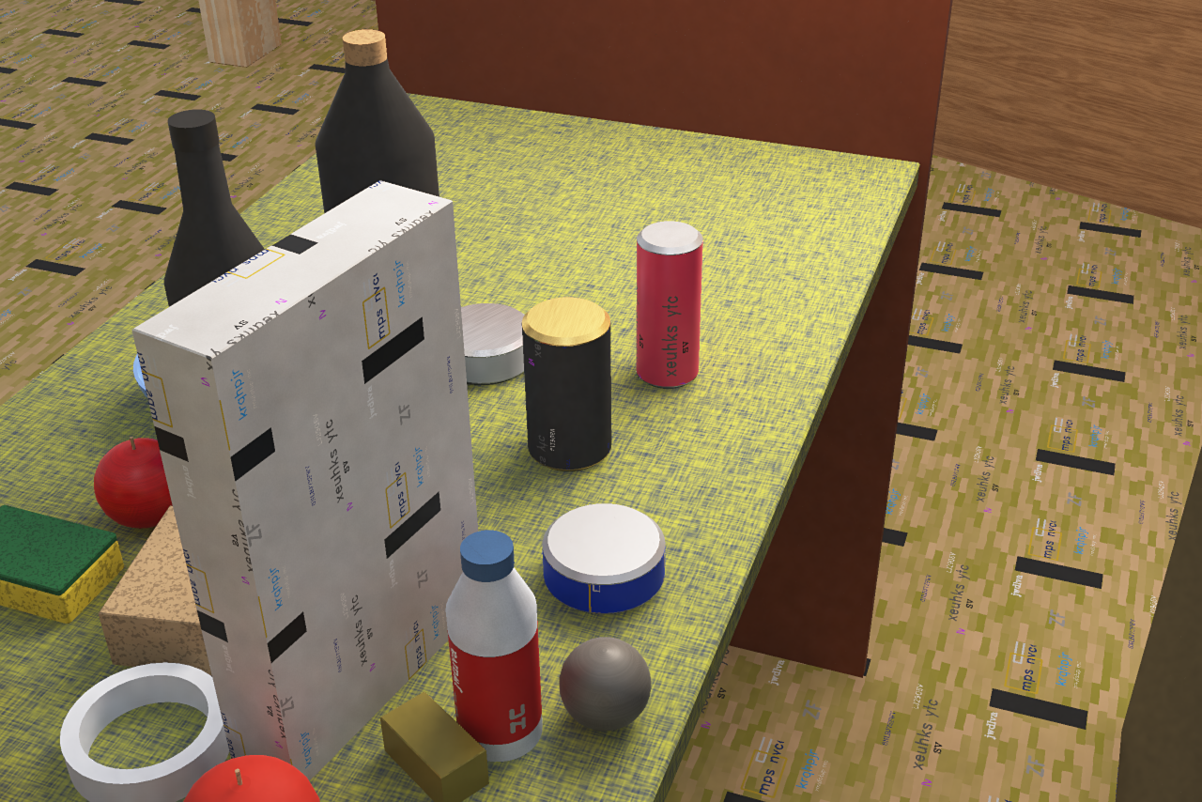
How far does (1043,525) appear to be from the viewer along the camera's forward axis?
226.3 centimetres

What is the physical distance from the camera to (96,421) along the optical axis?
1.163 metres

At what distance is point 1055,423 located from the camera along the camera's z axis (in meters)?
2.494

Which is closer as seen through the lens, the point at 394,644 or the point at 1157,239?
the point at 394,644

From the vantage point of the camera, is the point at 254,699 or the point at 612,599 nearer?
the point at 254,699

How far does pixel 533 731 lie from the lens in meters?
0.863

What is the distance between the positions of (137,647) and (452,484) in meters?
0.234

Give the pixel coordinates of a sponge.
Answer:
(53, 563)

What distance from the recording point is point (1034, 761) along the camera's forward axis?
1865 millimetres

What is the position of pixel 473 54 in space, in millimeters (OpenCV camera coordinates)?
(-150, -407, 1672)

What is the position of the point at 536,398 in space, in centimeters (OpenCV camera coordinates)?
(-4.8, -0.2, 106.8)

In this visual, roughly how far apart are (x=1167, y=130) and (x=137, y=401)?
2510mm

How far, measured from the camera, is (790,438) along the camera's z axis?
3.717ft

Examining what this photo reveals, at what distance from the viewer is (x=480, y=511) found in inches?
41.76

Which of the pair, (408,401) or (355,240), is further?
(408,401)

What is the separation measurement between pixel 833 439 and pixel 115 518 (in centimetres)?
100.0

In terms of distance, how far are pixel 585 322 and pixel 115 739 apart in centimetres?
42.8

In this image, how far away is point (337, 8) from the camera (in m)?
4.328
